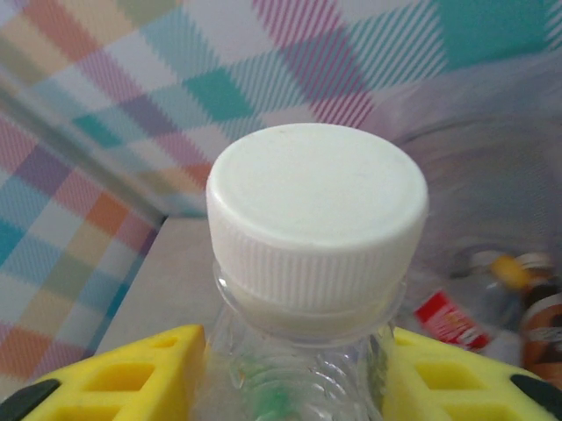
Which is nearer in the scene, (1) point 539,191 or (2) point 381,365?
(2) point 381,365

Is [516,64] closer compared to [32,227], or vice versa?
[516,64]

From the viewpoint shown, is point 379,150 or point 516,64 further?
point 516,64

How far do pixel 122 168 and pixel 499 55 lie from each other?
2.523 ft

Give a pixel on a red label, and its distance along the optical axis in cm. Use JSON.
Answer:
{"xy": [450, 319], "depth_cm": 29.2}

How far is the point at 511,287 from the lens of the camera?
29.8 cm

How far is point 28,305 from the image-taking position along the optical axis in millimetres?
726

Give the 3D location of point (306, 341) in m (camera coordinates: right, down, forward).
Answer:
(0.006, 0.026, 0.069)

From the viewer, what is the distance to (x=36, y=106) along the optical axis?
2.308 ft

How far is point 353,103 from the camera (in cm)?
45.0

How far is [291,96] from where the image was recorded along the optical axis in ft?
1.551

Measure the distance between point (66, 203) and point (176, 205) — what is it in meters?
0.253

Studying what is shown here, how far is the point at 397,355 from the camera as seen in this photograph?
7.1 cm

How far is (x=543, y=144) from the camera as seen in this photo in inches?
10.76

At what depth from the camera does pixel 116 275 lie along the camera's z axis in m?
0.891

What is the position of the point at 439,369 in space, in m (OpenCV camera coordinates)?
(0.033, 0.032, 0.070)

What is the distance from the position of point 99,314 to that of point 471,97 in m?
0.903

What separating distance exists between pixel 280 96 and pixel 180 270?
0.492 metres
